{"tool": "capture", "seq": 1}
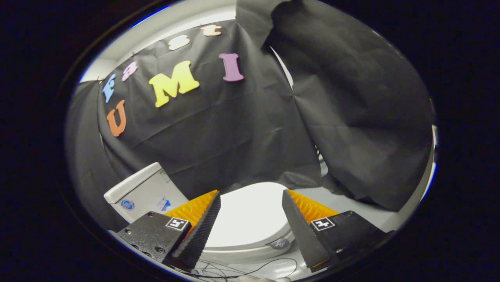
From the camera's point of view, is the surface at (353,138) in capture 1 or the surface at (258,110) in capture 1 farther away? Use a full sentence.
When the surface at (258,110) in capture 1 and the surface at (353,138) in capture 1 are compared by camera distance, the farther is the surface at (258,110) in capture 1.

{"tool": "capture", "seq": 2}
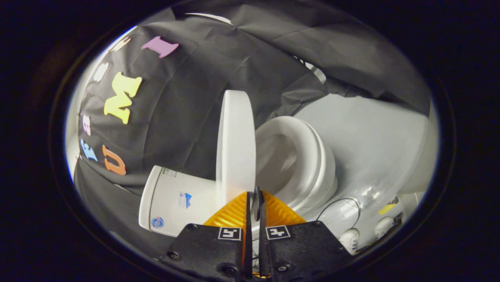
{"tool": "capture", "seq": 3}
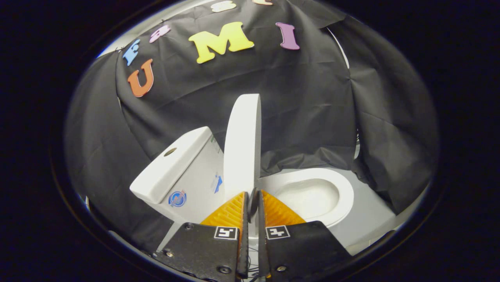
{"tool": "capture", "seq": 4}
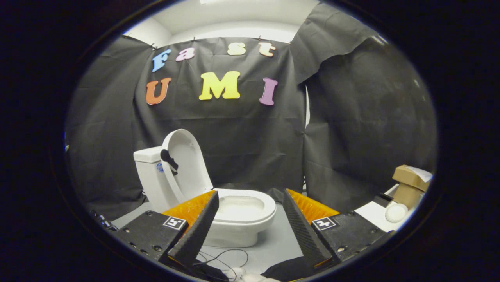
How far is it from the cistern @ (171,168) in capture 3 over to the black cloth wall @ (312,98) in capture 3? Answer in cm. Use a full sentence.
The vector from the cistern @ (171,168) in capture 3 to the black cloth wall @ (312,98) in capture 3 has a length of 98.7 centimeters.

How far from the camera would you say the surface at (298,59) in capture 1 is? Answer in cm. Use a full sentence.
The surface at (298,59) in capture 1 appears at a camera distance of 53.5 centimeters.

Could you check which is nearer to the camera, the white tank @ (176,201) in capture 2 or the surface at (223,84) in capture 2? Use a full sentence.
Comparing how far the white tank @ (176,201) in capture 2 and the surface at (223,84) in capture 2 are from the camera, the nearer is the white tank @ (176,201) in capture 2.

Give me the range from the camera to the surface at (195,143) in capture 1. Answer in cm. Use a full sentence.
The camera sees the surface at (195,143) in capture 1 at a depth of 92.7 centimeters.

